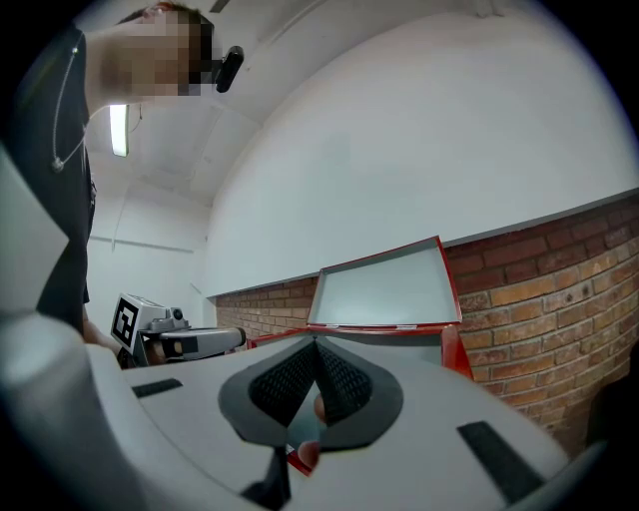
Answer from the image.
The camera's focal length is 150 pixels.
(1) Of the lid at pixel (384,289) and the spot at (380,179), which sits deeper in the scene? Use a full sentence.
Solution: From the camera's viewpoint, the farther of the lid at pixel (384,289) and the spot at (380,179) is the spot at (380,179).
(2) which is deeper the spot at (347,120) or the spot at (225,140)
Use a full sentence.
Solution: Depth comparison of the spot at (347,120) and the spot at (225,140): the farther is the spot at (225,140).
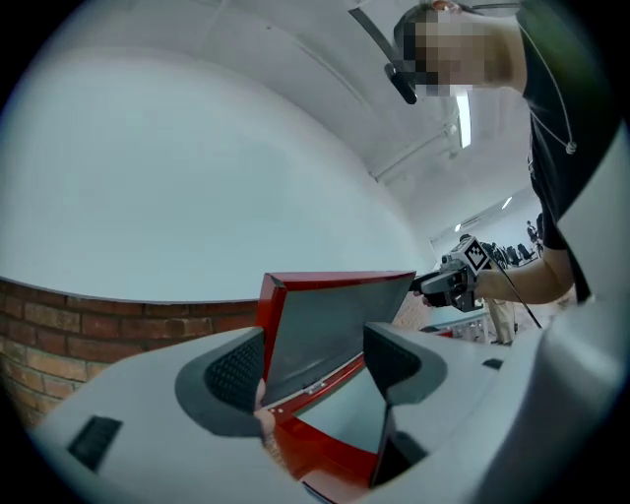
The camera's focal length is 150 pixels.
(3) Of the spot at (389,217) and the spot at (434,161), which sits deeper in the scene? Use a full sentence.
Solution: From the camera's viewpoint, the farther of the spot at (389,217) and the spot at (434,161) is the spot at (434,161).
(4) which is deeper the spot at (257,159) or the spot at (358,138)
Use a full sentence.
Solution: Depth comparison of the spot at (257,159) and the spot at (358,138): the farther is the spot at (358,138).
